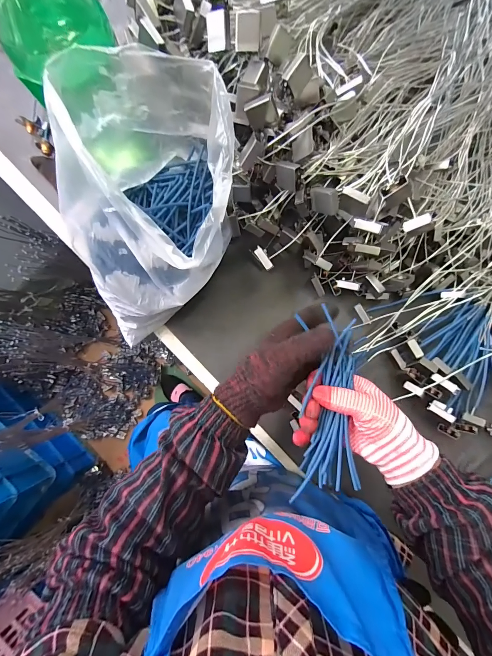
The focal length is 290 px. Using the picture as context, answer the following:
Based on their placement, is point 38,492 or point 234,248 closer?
point 234,248

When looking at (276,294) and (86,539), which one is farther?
(276,294)

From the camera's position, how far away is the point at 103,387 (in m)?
1.14

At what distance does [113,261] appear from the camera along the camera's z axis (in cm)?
32.2

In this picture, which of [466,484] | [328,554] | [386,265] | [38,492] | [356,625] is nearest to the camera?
[356,625]

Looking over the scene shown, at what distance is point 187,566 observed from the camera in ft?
0.90

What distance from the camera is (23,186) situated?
53.6cm

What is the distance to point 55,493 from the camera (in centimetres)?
100.8

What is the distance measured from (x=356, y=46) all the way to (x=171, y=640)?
0.72 m

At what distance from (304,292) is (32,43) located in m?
0.42

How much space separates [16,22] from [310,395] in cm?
43.2

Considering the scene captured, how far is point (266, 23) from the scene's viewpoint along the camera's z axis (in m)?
0.33

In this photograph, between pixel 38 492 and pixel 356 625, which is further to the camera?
pixel 38 492

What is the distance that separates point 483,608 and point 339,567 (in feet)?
0.46

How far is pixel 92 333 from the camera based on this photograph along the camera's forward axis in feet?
4.05

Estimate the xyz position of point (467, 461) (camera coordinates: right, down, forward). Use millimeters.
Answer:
(345, 207, 455)

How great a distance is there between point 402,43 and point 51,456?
4.556 feet

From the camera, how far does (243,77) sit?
0.34 meters

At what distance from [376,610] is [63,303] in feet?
4.28

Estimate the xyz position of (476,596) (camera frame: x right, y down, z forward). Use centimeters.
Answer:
(20.2, 23.4, 25.6)

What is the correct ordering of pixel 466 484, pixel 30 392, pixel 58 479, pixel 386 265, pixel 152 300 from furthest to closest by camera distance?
pixel 30 392, pixel 58 479, pixel 386 265, pixel 152 300, pixel 466 484

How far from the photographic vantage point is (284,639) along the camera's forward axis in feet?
0.61

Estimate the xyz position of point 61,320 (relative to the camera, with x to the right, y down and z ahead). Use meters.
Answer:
(-0.753, -0.032, 1.188)
